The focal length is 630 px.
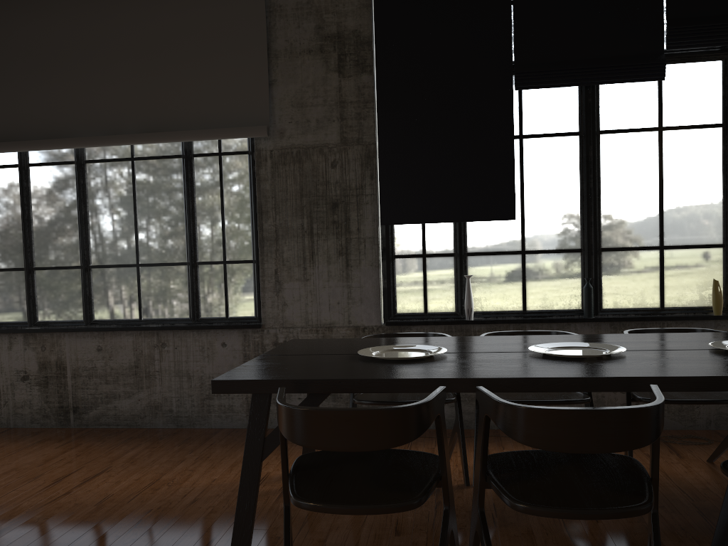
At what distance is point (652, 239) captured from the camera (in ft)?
18.2

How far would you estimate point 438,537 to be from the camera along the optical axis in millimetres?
3534

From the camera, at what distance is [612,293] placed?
563 centimetres

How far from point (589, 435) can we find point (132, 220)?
5.11 metres

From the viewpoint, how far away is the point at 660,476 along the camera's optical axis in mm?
4374

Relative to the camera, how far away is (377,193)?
18.9ft

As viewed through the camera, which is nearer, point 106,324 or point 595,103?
point 595,103

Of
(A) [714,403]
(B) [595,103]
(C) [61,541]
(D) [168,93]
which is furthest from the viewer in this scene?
(D) [168,93]

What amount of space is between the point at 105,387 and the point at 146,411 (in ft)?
1.58

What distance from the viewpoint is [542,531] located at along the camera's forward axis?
356 cm

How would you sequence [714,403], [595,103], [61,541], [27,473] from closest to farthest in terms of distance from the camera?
1. [61,541]
2. [714,403]
3. [27,473]
4. [595,103]

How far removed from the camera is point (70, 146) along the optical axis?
5977 millimetres

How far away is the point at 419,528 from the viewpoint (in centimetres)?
365

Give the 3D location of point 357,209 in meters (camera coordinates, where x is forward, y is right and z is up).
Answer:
(5.79, -0.06, 0.77)

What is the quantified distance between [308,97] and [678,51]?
3.26 m

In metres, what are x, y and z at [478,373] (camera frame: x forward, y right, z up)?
(3.03, 0.55, -0.39)

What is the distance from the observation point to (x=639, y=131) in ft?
18.1

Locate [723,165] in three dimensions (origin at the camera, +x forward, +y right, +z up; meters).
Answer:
(5.45, 3.11, 1.11)

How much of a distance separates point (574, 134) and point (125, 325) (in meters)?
4.60

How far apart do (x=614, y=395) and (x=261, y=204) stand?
143 inches

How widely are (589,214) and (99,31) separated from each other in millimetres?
4871

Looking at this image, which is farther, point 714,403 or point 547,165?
point 547,165

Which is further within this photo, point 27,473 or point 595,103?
point 595,103
